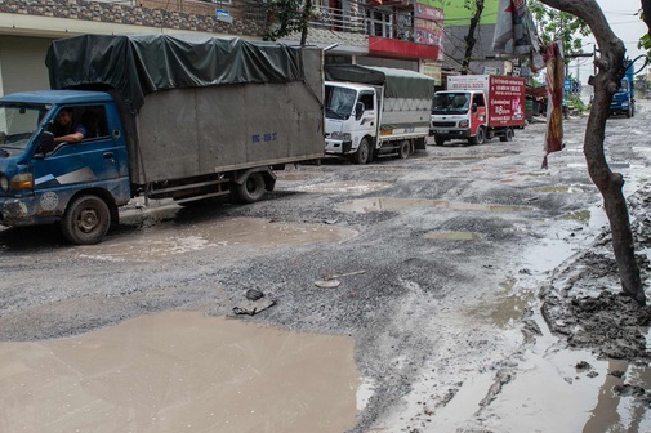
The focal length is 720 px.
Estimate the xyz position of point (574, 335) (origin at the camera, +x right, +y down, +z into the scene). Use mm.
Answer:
(2070, 992, 5829)

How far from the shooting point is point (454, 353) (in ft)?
18.3

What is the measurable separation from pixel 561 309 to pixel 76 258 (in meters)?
5.64

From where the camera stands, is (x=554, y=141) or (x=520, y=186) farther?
(x=520, y=186)

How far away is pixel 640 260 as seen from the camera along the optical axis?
8.12 metres

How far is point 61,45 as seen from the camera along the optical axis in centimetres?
1081

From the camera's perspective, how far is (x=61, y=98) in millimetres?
9699

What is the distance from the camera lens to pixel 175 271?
795 centimetres

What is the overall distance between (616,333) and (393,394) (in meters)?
2.18

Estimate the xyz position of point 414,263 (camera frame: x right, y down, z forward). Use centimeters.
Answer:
(99, 52, 792)

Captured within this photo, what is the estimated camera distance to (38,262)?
8.56 m

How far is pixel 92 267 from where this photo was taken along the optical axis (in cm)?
827

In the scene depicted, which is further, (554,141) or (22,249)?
(22,249)

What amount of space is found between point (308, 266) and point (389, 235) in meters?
2.02

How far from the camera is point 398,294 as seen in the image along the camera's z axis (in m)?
6.94

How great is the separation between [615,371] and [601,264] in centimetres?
310

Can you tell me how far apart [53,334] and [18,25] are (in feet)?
39.0

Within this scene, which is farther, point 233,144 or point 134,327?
point 233,144

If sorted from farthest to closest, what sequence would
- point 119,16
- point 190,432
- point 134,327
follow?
point 119,16
point 134,327
point 190,432

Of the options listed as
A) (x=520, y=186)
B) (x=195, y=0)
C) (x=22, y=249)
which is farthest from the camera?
(x=195, y=0)

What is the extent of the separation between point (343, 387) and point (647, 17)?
688 cm

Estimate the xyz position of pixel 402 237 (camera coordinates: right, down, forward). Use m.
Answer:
(1.02, 0.28, 9.40)

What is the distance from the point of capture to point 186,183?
1147cm
